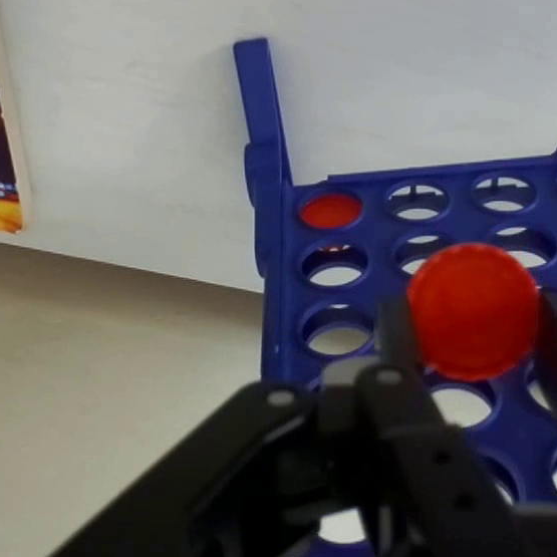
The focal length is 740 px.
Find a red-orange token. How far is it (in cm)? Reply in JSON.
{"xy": [474, 290], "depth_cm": 16.2}
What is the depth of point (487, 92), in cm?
33.7
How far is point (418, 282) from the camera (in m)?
0.162
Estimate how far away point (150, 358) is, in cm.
41.2
